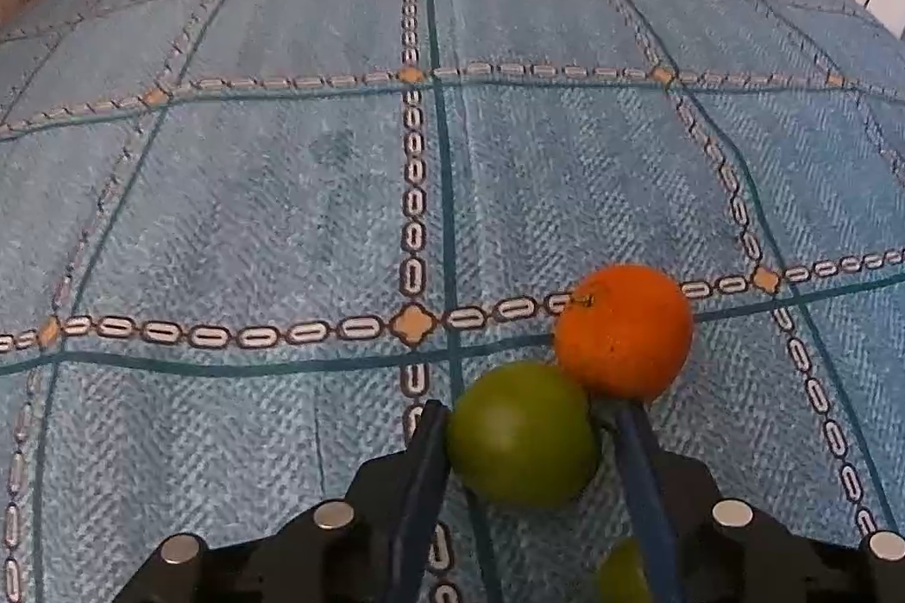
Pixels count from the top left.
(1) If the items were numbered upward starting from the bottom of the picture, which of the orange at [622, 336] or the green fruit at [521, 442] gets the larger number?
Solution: The orange
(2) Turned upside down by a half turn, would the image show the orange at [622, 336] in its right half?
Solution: No
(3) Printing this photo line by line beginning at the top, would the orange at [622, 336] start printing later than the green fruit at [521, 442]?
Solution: No
